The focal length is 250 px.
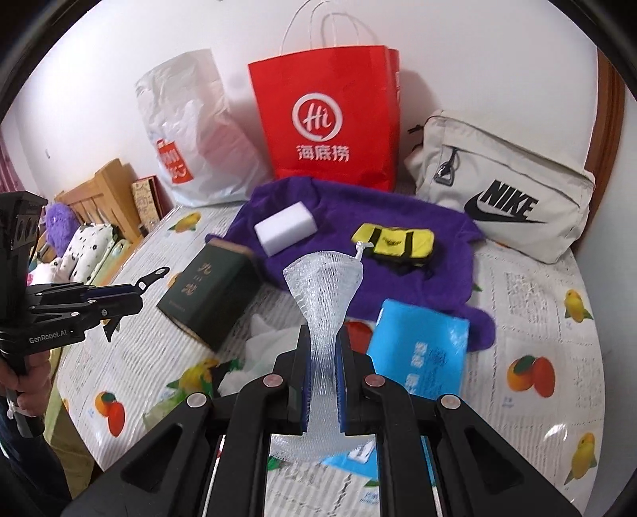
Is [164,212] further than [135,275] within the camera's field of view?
Yes

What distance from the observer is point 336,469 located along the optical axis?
168 millimetres

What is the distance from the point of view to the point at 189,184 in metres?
0.408

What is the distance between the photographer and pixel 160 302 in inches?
9.56

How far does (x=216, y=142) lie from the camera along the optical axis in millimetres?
364

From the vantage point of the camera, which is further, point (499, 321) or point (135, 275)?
point (135, 275)

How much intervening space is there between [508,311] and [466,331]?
0.127m

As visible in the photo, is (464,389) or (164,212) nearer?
(464,389)

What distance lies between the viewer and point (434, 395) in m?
0.156

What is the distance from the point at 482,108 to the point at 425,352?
46.0 centimetres

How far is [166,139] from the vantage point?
33.1cm

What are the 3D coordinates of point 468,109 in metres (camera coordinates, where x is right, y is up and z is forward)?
(0.279, 0.309, 0.334)

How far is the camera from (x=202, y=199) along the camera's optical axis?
1.479 feet

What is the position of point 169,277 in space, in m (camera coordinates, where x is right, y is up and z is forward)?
(-0.260, -0.012, 0.356)

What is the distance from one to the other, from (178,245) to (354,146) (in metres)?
0.364

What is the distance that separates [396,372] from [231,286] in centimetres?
19.3

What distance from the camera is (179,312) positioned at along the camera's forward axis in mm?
230
